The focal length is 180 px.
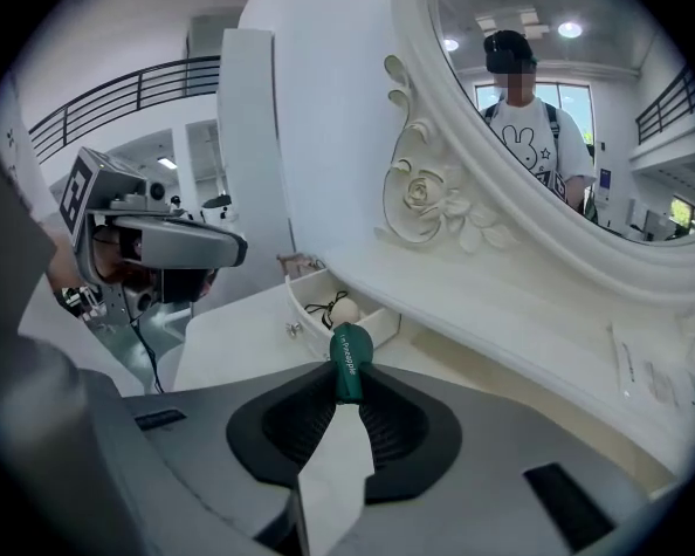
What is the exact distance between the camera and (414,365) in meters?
0.20

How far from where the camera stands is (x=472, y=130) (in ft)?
0.44

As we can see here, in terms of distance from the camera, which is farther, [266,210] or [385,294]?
[266,210]

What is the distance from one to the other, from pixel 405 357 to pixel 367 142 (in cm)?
41.0

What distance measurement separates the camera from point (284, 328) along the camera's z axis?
0.925 ft

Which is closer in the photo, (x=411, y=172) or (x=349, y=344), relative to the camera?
(x=349, y=344)

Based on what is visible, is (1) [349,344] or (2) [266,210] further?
(2) [266,210]

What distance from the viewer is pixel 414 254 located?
0.28m

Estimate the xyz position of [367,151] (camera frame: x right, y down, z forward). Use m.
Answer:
(0.044, -0.273, 0.330)

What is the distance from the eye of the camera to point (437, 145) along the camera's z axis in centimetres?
18.4

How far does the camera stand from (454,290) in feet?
0.60

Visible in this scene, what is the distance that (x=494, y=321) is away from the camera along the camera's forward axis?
13.4cm

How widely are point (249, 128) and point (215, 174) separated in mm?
3427

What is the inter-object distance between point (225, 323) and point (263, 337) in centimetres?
10.3

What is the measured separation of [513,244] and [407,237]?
0.517ft

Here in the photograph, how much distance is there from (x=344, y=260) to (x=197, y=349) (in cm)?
29.7

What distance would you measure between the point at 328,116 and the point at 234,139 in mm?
528

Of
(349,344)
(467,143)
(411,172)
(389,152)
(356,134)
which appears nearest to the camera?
(349,344)

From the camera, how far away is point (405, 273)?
229 mm

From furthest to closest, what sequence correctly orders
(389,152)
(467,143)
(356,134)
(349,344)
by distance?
(356,134) → (389,152) → (467,143) → (349,344)

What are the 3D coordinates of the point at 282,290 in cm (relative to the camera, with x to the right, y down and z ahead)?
(-14.6, 2.9, 38.4)

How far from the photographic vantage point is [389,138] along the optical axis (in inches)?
10.87

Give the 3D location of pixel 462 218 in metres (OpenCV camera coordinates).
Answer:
(0.152, -0.078, 0.200)
